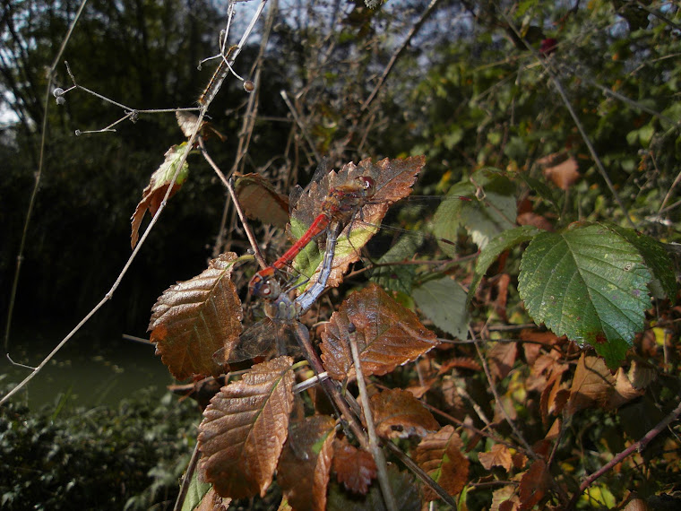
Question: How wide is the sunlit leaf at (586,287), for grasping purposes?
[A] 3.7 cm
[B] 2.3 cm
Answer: [A]

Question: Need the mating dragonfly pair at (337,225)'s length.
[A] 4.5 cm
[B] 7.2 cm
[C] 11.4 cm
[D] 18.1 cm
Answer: [B]

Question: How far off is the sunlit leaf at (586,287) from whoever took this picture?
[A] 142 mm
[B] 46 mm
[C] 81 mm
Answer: [A]

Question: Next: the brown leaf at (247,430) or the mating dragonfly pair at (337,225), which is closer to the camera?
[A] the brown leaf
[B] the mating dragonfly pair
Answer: [A]

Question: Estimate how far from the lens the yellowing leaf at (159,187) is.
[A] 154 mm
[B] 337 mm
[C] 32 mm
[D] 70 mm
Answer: [A]

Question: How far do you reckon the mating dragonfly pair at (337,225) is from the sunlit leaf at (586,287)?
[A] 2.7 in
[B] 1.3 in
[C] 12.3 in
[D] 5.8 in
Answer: [A]

